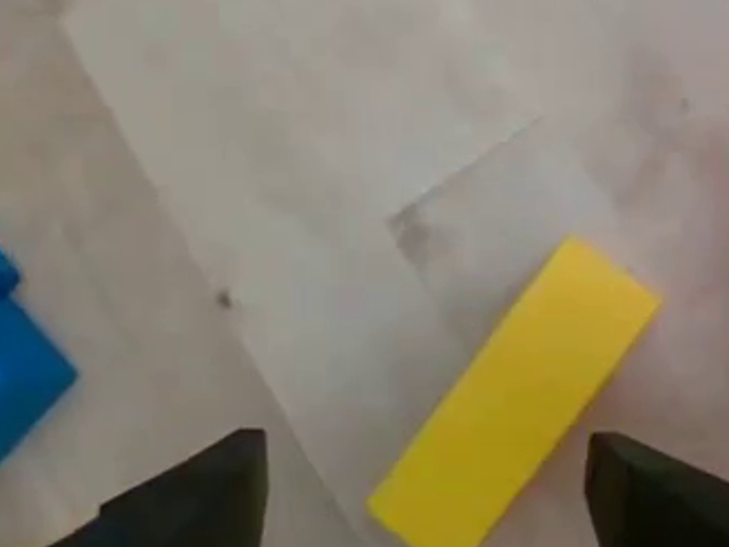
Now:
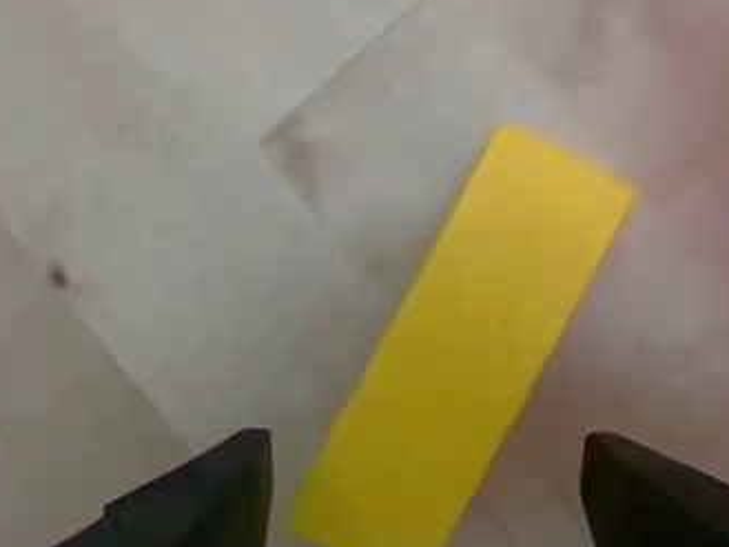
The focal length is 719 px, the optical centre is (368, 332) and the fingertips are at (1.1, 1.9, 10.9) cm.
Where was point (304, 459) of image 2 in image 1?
[387, 460]
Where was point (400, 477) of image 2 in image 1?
[454, 484]
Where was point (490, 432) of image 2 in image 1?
[527, 461]
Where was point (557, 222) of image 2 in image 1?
[600, 311]
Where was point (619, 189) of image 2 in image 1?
[653, 293]
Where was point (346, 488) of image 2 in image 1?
[414, 485]
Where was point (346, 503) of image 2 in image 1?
[412, 496]
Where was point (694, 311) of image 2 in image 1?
[704, 394]
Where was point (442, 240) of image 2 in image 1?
[510, 315]
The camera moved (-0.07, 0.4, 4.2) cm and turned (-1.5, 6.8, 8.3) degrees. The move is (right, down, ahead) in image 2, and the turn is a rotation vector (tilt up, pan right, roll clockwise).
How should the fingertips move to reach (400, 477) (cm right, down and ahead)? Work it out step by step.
Same point in image 1: (454, 484)
Lens distortion: small
With the camera's turn undone = (454, 484) rotated by (1.5, -6.8, -8.3) degrees = (388, 456)
Disparity in y = 456 - 477 = -21 px
Pixels from centre = 456 - 332 = 124 px
Depth = (focal length · move down - pixels from centre · move ahead) / disparity = (719 · 0.4 - 124 · 4.2) / (-21) = (287.6 - 520.8) / (-21) = -233.2 / (-21) = 11.1 cm
Right of the camera = (x - centre x) · depth / focal length = (400 - 368) · 11.1 / 719 = 0.5 cm
Down from the camera = (y - centre y) · depth / focal length = (477 - 332) · 11.1 / 719 = 2.2 cm
Offset = (right, down, depth) - fingertips = (0.5, 2.2, 11.1) - (1.1, 1.9, 10.9) = (-0.6, 0.3, 0.2) cm
Between the fingers? yes
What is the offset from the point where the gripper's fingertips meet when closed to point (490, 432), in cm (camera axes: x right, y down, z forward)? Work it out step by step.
Same point in image 1: (527, 461)
Lens distortion: small
With the camera's turn undone = (527, 461) rotated by (1.5, -6.8, -8.3) degrees = (454, 422)
Disparity in x = 454 - 490 = -36 px
Pixels from centre = 454 - 368 = 86 px
Depth = (focal length · move right - pixels from centre · move ahead) / disparity = (719 · (-0.07) - 86 · 4.2) / (-36) = (-50.33 - 361.2) / (-36) = -411.53 / (-36) = 11.4 cm
Right of the camera = (x - centre x) · depth / focal length = (490 - 368) · 11.4 / 719 = 1.9 cm
Down from the camera = (y - centre y) · depth / focal length = (432 - 332) · 11.4 / 719 = 1.6 cm
Offset = (right, down, depth) - fingertips = (1.9, 1.6, 11.4) - (1.1, 1.9, 10.9) = (0.8, -0.3, 0.5) cm
Between the fingers? maybe
